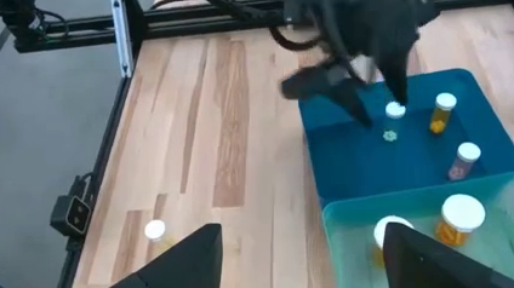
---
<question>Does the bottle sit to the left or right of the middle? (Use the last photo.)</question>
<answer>right</answer>
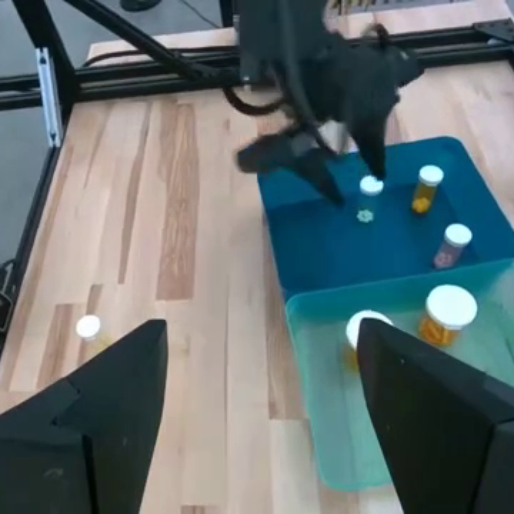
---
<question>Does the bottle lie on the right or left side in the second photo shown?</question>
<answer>right</answer>
